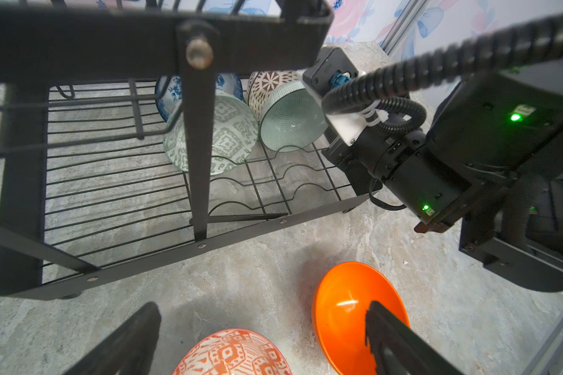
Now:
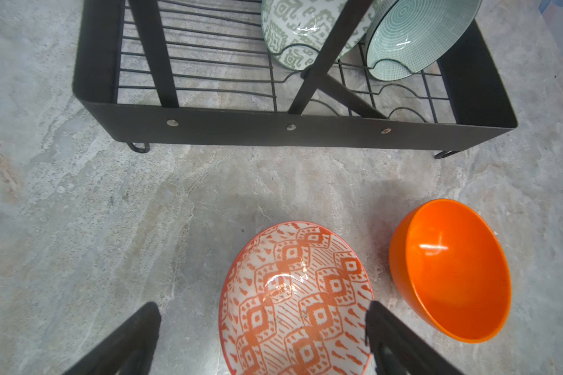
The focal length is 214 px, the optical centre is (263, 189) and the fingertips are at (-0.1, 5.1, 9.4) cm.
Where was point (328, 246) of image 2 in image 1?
[252, 341]
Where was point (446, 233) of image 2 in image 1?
[352, 290]
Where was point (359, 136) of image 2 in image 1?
[264, 230]
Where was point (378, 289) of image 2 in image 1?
[316, 354]
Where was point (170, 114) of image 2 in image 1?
[87, 278]
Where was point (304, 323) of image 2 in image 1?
out of view
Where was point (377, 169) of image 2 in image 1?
[297, 239]
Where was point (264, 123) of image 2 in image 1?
[177, 252]
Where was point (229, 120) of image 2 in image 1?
[145, 260]
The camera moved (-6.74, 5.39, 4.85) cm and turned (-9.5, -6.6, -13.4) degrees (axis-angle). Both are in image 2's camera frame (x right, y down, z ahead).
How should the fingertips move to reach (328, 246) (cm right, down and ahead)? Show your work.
Match in image 1: (252, 341)
Lens distortion: small
Corrected for the turn = (252, 341) rotated by (9.5, 6.6, 13.4) degrees = (249, 289)
Parallax in x = 249 − 328 = -79 px
Pixels from centre = 249 − 263 = -14 px
Depth = (focal length × move right − pixels from centre × move ahead) ÷ parallax = (214 × (-6.74) − (-14) × 4.85) ÷ (-79) = (-1442.36 − (-67.9)) ÷ (-79) = -1374.46 ÷ (-79) = 17.4 cm
Right of the camera ≈ 5.3 cm
Down from the camera ≈ 4.3 cm
Offset = (right, down, depth) − fingertips = (5.3, 4.3, 17.4) − (-0.1, 5.1, 9.4) = (5.4, -0.8, 8.0) cm
Between the fingers? no
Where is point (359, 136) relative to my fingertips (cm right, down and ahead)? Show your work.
Match in image 1: (264, 230)
Lens distortion: small
Corrected for the turn = (264, 230) rotated by (9.5, 6.6, 13.4) degrees = (283, 196)
Parallax in x = 283 − 359 = -76 px
Pixels from centre = 283 − 263 = 20 px
Depth = (focal length × move right − pixels from centre × move ahead) ÷ parallax = (214 × (-6.74) − 20 × 4.85) ÷ (-76) = (-1442.36 − 97) ÷ (-76) = -1539.36 ÷ (-76) = 20.3 cm
Right of the camera ≈ 9.2 cm
Down from the camera ≈ -4.8 cm
Offset = (right, down, depth) − fingertips = (9.2, -4.8, 20.3) − (-0.1, 5.1, 9.4) = (9.3, -9.9, 10.9) cm
Between the fingers? no
